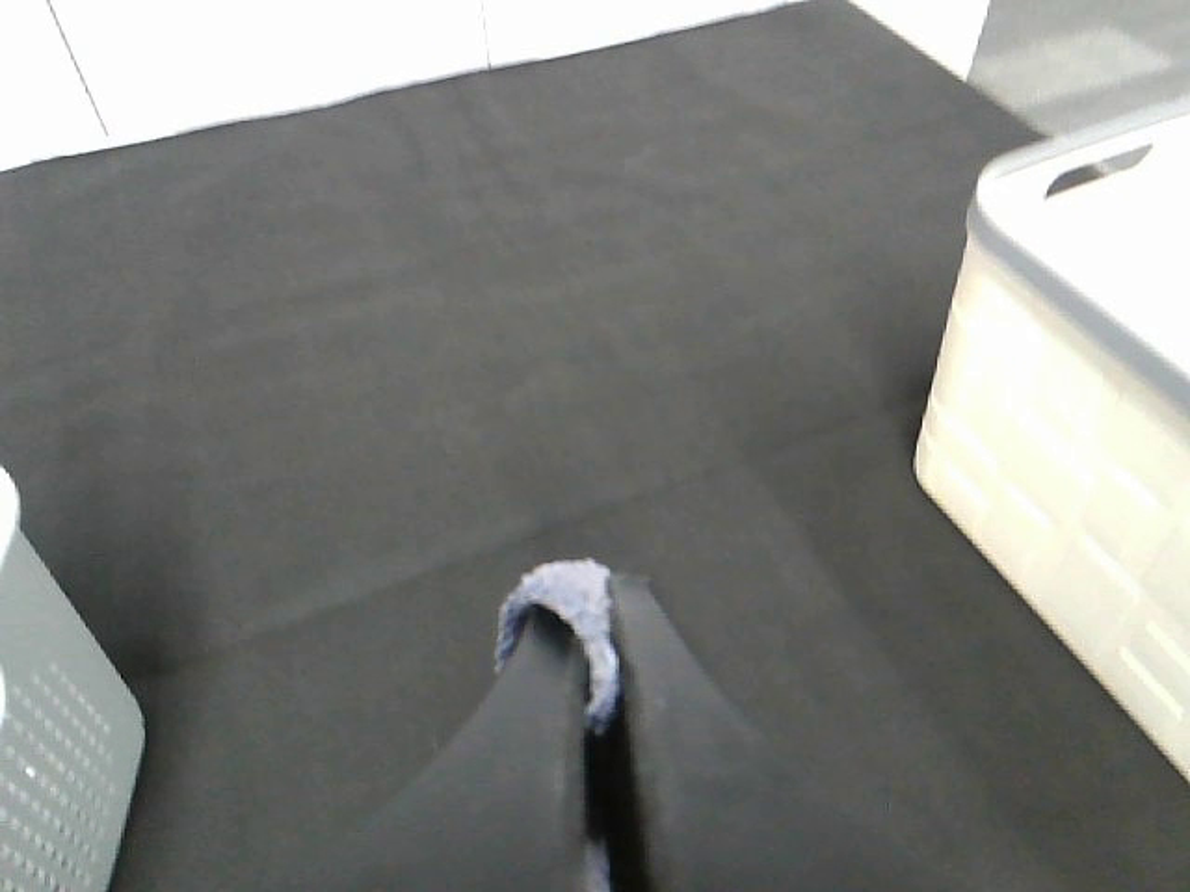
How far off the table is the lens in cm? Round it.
49 centimeters.
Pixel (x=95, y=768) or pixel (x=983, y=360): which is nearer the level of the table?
Pixel (x=95, y=768).
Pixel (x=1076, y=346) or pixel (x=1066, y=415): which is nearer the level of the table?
Pixel (x=1066, y=415).
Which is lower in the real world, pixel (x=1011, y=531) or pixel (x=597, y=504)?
Pixel (x=597, y=504).
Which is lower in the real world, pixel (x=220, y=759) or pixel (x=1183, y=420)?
Pixel (x=220, y=759).
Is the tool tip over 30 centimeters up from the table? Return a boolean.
True.
